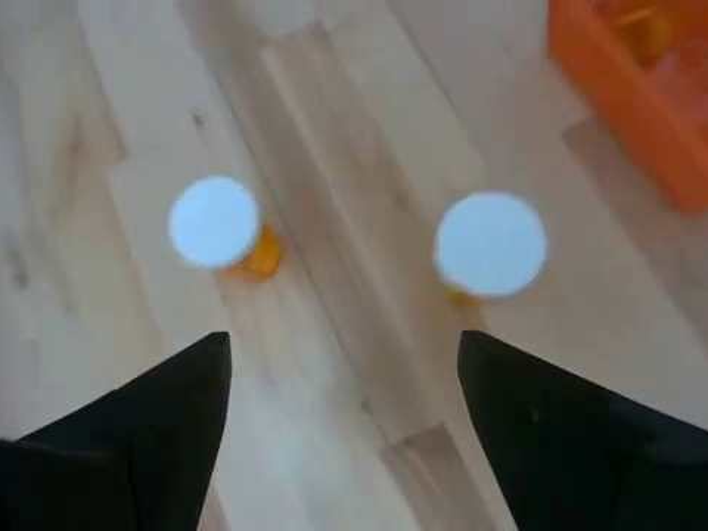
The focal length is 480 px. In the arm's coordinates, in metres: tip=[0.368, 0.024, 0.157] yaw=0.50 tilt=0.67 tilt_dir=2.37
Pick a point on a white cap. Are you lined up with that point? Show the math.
White cap: at (490, 251)
Where the gripper would land, going straight down: (391, 385)
Offset right in the image ≈ 0.048 m
Offset up in the image ≈ 0.051 m
Image right, in the arm's axes = (cos(yaw), sin(yaw)) = (cos(0.50), sin(0.50)) = (0.878, 0.479)
Image up, in the arm's axes = (-sin(yaw), cos(yaw)) = (-0.479, 0.878)
Move = offset right × image right + offset up × image up = 0.048 × (0.878, 0.479) + 0.051 × (-0.479, 0.878) = (0.018, 0.068) m
Goal = tip + move = (0.368, 0.024) + (0.018, 0.068) = (0.386, 0.092) m
Length of the move = √(0.018² + 0.068²) = 0.070 m
Lined up (within 0.02 m)? 0.070 ≥ 0.02, so no
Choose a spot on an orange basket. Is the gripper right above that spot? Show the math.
Orange basket: at (632, 86)
Where the gripper would land, going straight down: (391, 385)
Offset right in the image ≈ 0.121 m
Offset up in the image ≈ 0.132 m
Image right, in the arm's axes = (cos(yaw), sin(yaw)) = (cos(0.50), sin(0.50)) = (0.878, 0.479)
Image up, in the arm's axes = (-sin(yaw), cos(yaw)) = (-0.479, 0.878)
Move = offset right × image right + offset up × image up = 0.121 × (0.878, 0.479) + 0.132 × (-0.479, 0.878) = (0.043, 0.174) m
Goal = tip + move = (0.368, 0.024) + (0.043, 0.174) = (0.411, 0.198) m
Length of the move = √(0.043² + 0.174²) = 0.179 m
Lined up (within 0.02 m)? 0.179 ≥ 0.02, so no
